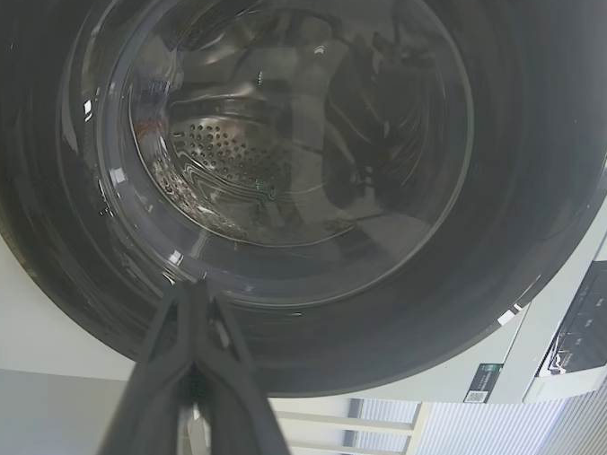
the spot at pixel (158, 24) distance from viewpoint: 29.8 centimetres
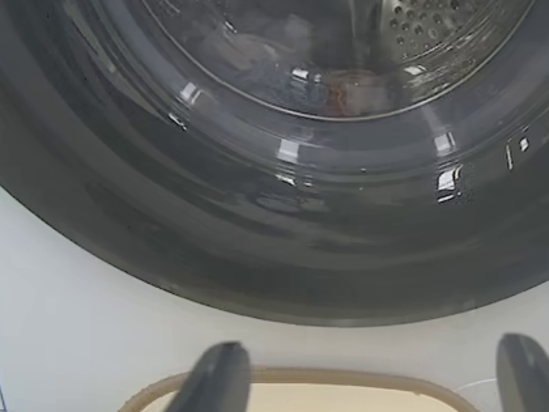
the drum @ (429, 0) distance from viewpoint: 37.1 centimetres
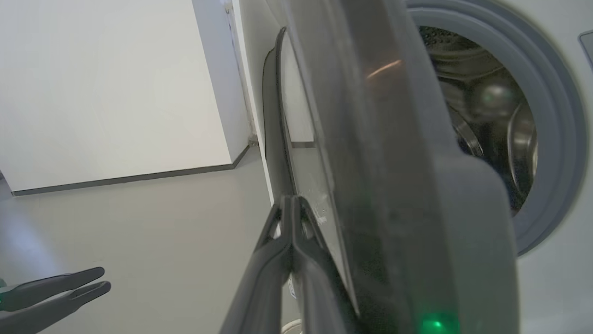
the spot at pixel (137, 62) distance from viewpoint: 138.6 centimetres
